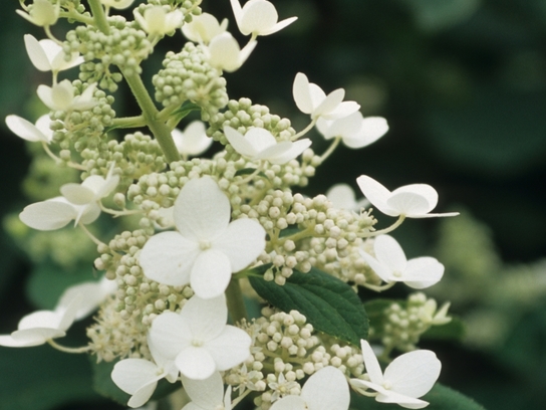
estimated width of the white flower with green center at [203, 242] ... 3.0 cm
measured depth of the white flower with green center at [203, 242] ... 38.2 cm
